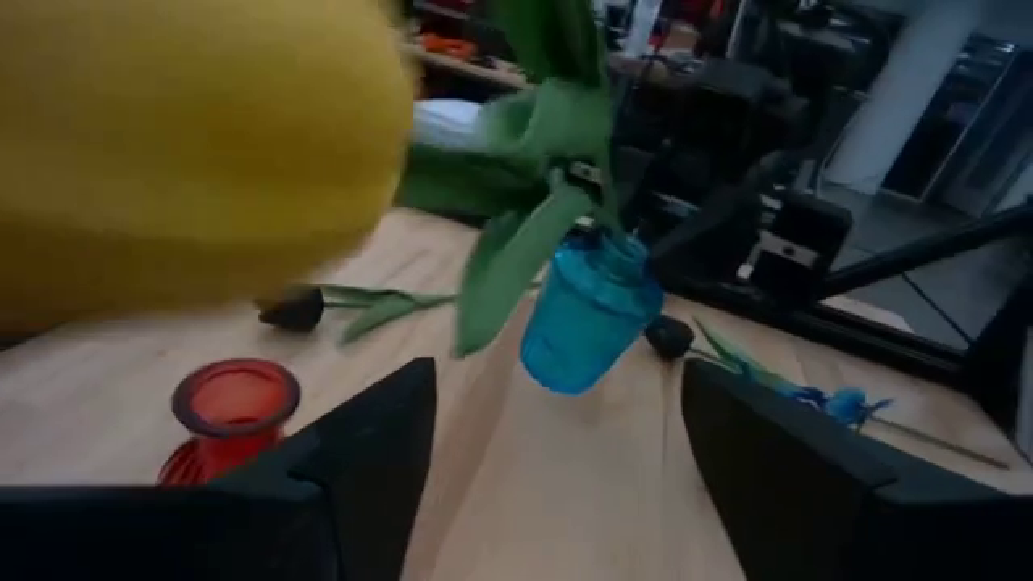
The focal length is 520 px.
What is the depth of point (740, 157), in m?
0.313
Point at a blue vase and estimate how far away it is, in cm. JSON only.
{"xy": [601, 297], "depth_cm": 28.2}
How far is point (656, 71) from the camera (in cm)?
227.9
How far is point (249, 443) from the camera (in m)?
0.166
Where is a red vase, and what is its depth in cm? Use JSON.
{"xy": [238, 396], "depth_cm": 17.3}
